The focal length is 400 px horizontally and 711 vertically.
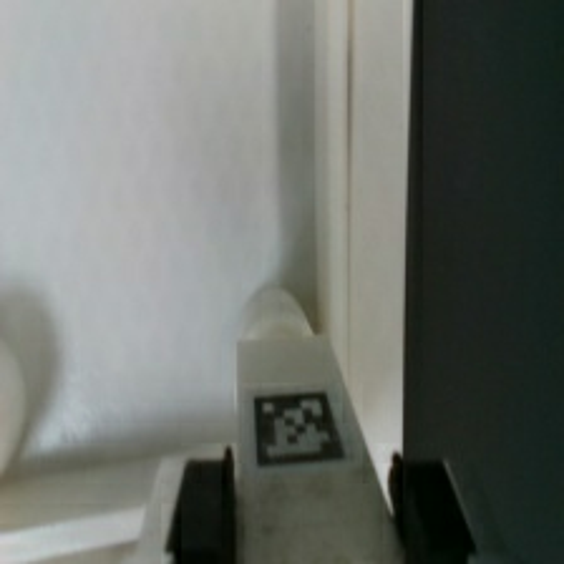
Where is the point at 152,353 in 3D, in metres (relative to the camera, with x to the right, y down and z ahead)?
(-0.054, 0.017, 0.162)

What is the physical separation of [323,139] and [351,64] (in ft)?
0.100

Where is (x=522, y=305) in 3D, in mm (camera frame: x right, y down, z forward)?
(109, 7, 184)

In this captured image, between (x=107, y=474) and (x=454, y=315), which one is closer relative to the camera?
(x=107, y=474)

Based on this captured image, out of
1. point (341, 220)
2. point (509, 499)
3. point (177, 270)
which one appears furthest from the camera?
point (509, 499)

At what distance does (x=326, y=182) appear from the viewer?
6.38 inches

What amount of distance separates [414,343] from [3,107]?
172 millimetres

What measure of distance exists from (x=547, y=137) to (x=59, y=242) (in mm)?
207

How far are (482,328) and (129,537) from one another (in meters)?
0.155

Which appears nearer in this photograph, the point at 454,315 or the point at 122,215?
the point at 122,215

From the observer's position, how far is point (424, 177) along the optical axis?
0.565 ft

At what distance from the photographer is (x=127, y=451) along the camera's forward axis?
0.533 feet

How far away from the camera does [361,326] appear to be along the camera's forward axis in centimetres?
14.4

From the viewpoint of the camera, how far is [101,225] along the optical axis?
155 mm

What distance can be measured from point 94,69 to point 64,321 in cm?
5.6

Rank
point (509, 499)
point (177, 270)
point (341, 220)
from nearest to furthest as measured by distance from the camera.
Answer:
point (341, 220) < point (177, 270) < point (509, 499)

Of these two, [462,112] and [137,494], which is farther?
[462,112]

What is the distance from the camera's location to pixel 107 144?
153mm

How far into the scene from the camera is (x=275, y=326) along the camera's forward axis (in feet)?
0.478

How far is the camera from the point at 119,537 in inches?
5.62

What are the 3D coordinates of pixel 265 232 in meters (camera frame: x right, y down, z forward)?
(-0.008, -0.010, 0.164)

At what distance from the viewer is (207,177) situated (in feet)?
0.522
